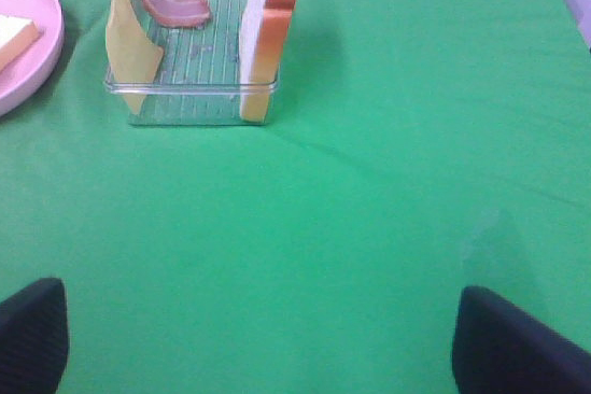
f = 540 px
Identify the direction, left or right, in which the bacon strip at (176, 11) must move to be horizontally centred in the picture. right
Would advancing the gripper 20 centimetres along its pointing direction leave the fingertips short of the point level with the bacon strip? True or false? true
